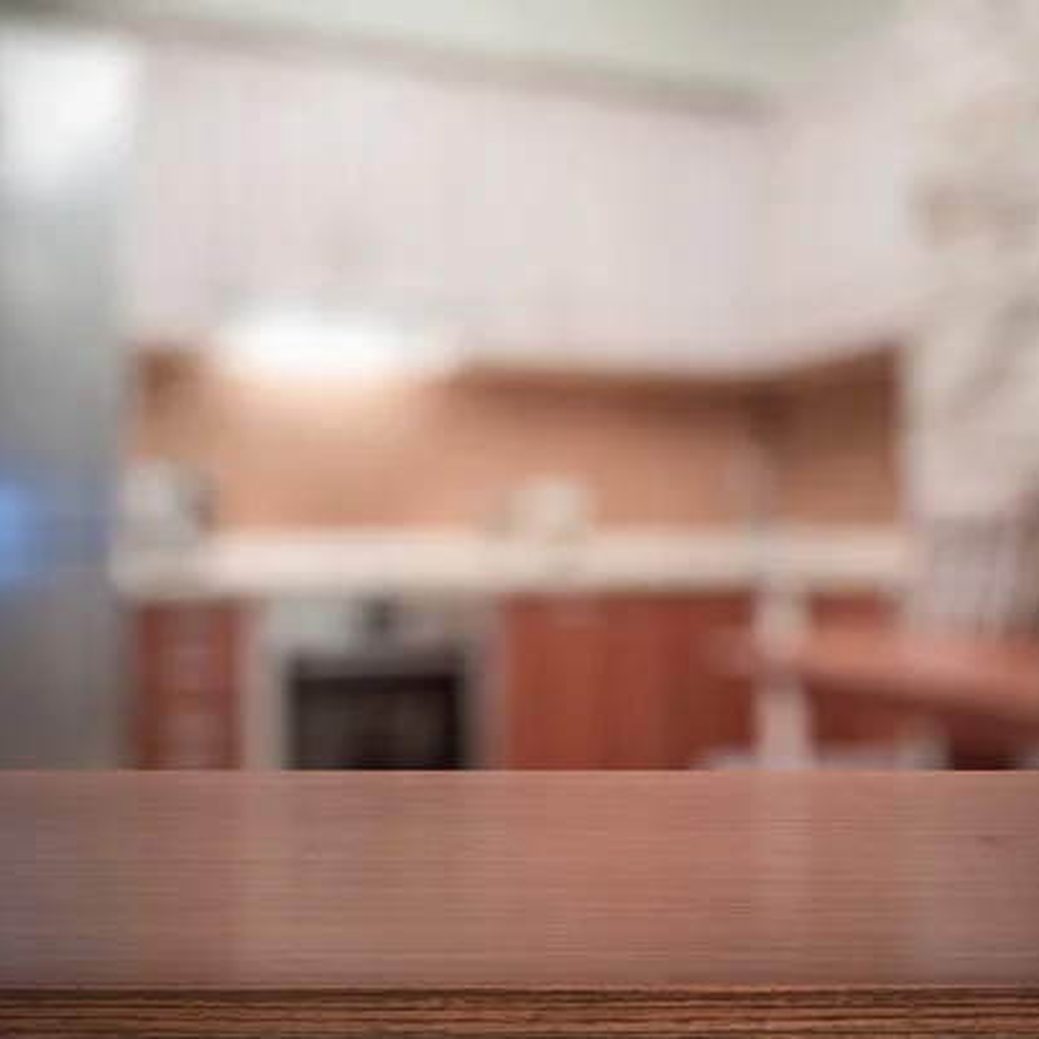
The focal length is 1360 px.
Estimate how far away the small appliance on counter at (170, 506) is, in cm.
400.8
